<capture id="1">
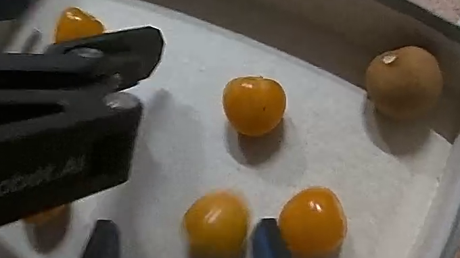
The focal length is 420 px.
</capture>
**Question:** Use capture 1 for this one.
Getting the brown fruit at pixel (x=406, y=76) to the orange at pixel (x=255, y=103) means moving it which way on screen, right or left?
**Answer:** left

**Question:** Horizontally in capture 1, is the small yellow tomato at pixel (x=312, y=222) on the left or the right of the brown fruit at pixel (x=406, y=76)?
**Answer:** left

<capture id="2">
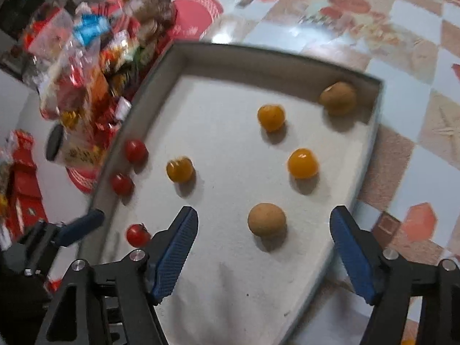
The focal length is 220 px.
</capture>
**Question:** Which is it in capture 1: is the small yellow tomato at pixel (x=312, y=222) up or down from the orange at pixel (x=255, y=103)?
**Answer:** down

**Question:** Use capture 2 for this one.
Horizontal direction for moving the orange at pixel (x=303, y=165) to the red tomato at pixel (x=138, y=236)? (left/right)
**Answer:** left

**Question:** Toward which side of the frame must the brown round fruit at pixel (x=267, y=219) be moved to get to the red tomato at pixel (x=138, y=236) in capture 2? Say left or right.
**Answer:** left

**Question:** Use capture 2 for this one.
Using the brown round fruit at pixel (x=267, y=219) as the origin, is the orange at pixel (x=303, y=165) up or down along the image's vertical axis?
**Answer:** up

